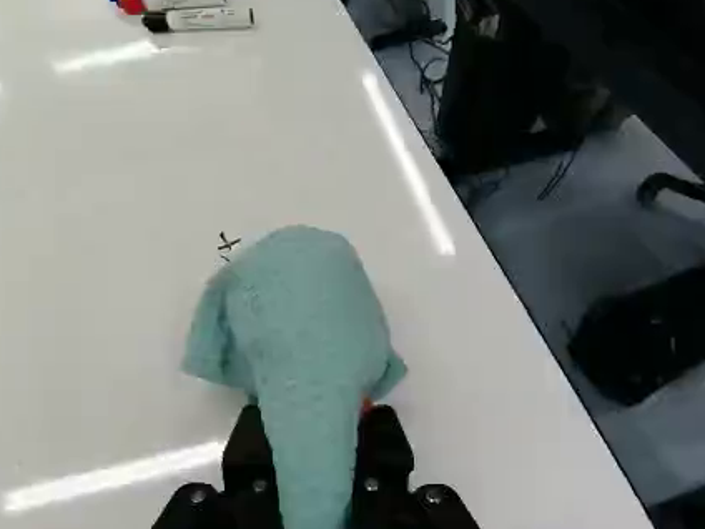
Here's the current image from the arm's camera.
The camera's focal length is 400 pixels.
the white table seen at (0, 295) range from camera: 26 centimeters
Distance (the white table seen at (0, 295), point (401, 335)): 29 centimeters
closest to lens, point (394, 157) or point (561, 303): Point (394, 157)
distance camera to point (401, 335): 26 centimeters
